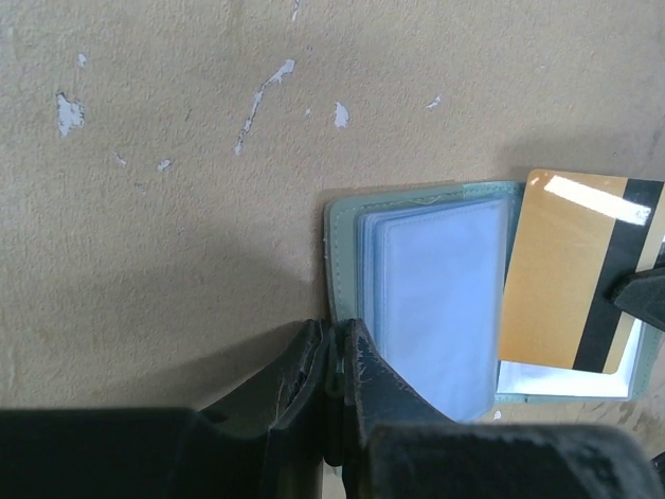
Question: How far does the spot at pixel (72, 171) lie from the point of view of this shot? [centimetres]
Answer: About 11.0cm

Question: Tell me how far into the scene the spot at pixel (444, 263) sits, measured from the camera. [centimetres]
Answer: About 16.0cm

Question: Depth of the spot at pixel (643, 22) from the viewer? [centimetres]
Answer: About 19.8cm

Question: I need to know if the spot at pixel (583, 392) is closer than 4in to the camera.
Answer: No

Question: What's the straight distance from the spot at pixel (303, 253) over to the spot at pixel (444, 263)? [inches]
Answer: About 2.0in

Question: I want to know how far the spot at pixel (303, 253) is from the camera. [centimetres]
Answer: About 14.4cm

